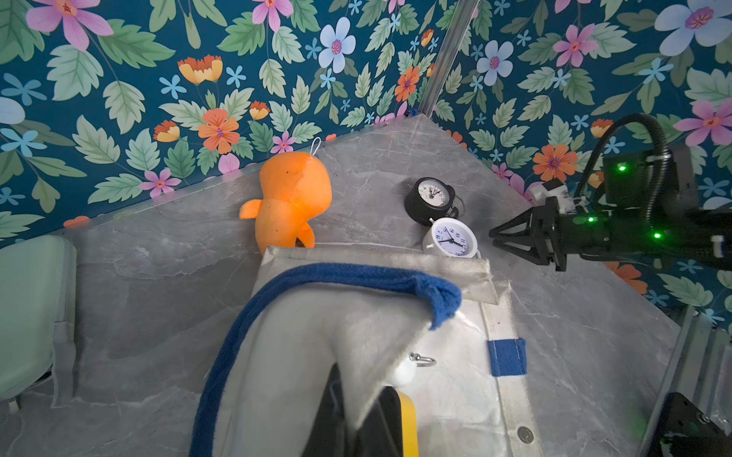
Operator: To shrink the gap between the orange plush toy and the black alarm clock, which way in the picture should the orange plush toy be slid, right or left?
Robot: right
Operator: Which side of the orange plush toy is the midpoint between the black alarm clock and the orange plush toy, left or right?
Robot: right
